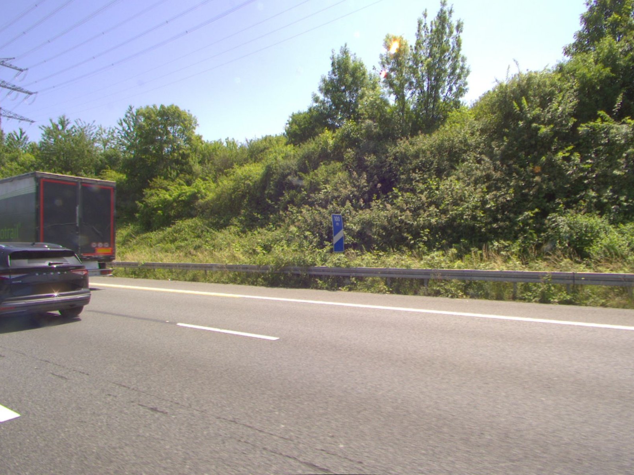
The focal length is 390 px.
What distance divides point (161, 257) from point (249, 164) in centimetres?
951

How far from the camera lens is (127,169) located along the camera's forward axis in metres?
34.4

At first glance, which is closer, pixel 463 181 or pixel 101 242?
pixel 101 242

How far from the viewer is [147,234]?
27655 millimetres

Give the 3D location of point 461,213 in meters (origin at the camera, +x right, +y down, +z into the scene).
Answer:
(5.37, -0.86, 14.16)

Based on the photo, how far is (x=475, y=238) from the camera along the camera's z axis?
14.3m

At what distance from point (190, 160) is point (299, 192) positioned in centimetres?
1584

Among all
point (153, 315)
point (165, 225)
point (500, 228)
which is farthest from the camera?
point (165, 225)

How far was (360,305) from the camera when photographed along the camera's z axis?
9958mm

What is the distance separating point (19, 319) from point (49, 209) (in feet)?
18.1

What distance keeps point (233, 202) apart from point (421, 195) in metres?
13.6

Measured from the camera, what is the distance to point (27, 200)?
13.4m

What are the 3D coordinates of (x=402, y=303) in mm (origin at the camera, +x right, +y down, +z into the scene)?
(2314, 1716, 10385)

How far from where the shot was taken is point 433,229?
15334mm

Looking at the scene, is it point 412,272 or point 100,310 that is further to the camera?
point 412,272

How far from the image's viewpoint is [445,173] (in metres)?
17.9

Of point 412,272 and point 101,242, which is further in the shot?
point 101,242

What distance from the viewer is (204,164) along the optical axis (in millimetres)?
36070

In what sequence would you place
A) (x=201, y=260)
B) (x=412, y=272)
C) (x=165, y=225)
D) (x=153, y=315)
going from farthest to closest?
(x=165, y=225), (x=201, y=260), (x=412, y=272), (x=153, y=315)

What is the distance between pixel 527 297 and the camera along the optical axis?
34.1 feet

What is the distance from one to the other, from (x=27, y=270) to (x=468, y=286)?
425 inches

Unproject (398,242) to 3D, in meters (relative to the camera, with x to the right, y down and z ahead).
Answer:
(3.42, 0.21, 16.07)

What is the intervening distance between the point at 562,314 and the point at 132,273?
66.0 feet
